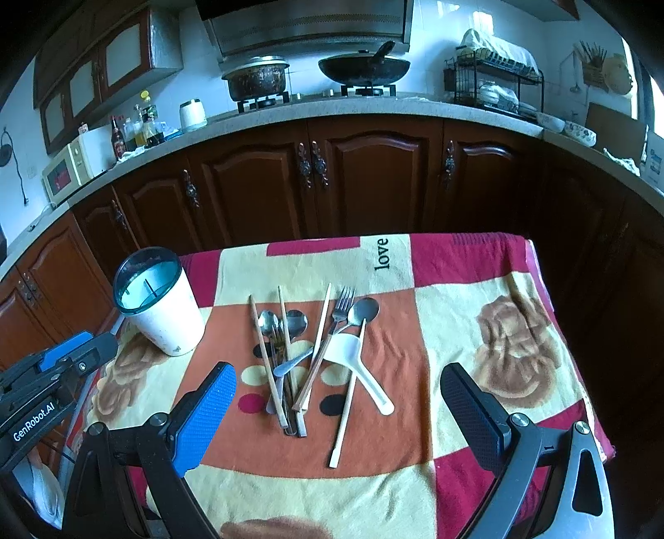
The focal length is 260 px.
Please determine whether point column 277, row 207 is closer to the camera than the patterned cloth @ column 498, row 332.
Nope.
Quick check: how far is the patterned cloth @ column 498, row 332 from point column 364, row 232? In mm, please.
614mm
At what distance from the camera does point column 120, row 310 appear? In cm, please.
Depth: 25.9cm.
